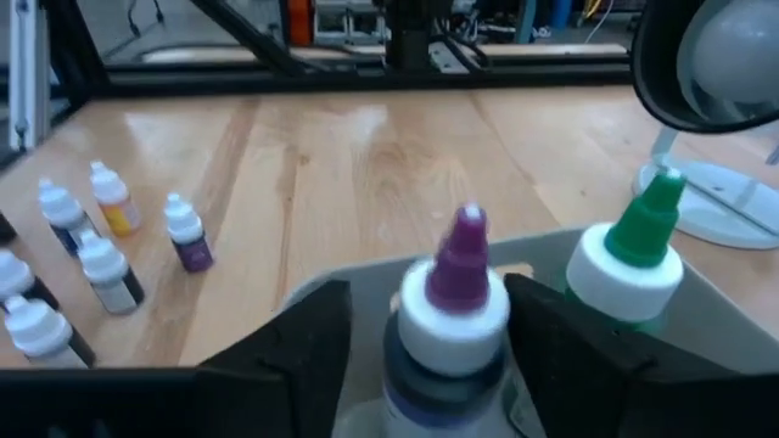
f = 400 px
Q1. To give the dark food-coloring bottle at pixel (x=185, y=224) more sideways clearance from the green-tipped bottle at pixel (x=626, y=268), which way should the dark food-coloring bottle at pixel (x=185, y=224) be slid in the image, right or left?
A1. Left.

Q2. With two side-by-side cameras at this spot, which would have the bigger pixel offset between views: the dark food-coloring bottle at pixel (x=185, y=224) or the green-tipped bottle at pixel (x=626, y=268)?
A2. The green-tipped bottle.

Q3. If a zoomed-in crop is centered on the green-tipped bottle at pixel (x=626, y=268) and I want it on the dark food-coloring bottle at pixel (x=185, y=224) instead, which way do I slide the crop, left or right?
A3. Left.

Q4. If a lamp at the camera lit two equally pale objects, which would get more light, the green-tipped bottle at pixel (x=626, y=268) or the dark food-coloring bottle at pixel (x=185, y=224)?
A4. The green-tipped bottle.

